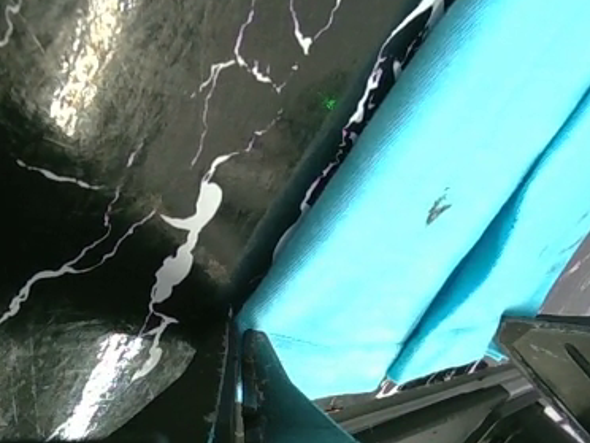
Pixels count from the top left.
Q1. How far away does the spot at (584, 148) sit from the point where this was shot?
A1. 22.7 cm

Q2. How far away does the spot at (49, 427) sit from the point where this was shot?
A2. 12.5 cm

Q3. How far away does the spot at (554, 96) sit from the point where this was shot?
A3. 18.8 cm

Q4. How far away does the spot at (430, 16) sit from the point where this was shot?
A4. 13.1 cm

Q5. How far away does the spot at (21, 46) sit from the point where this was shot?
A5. 7.6 cm

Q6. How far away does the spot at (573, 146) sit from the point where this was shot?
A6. 21.7 cm

